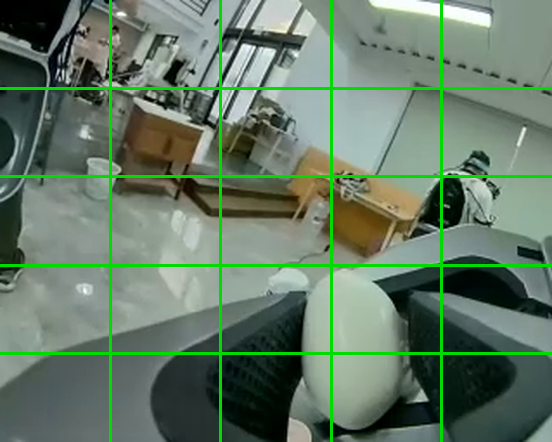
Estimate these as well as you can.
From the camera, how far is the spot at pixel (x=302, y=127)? 4.20 m
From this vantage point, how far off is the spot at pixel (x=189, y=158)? 2.52 m
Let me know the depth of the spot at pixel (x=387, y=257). 0.13 m
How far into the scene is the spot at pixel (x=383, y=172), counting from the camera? 3.55 m
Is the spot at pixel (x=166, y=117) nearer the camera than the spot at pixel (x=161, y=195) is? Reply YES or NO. YES
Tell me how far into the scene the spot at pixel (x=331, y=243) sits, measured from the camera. 3.23 m
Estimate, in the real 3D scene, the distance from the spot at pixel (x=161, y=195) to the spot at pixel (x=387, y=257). 2.78 m
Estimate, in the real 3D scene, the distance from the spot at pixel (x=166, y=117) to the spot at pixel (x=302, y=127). 2.52 m
